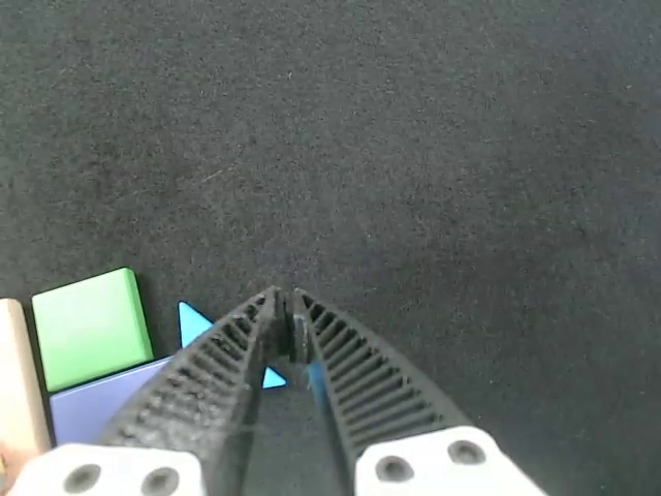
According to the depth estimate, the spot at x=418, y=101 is 0.197 metres from the camera.
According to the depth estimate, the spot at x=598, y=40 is 0.203 metres from the camera.
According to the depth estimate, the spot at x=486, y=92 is 0.198 metres from the camera.
